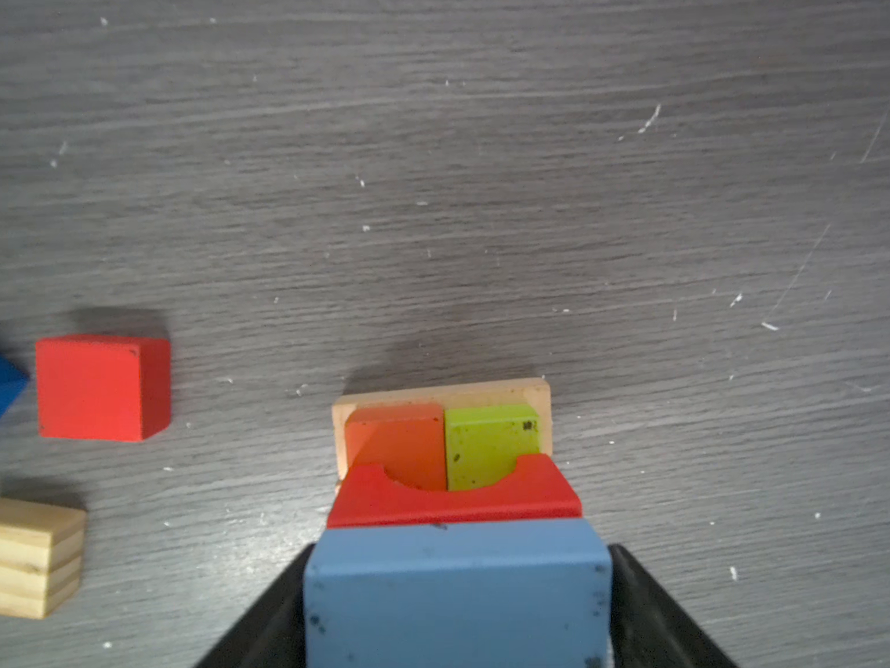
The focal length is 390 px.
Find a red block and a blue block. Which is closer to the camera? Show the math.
Red block: pixel (102, 376), depth ~ 12.2 cm
Blue block: pixel (465, 604), depth ~ 7.4 cm
Depths: 7.4 < 12.2
Closer to the camera: blue block
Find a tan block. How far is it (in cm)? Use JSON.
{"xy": [523, 391], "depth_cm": 13.3}
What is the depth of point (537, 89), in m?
0.14
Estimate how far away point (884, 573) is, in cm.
16.7
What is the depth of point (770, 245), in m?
0.15
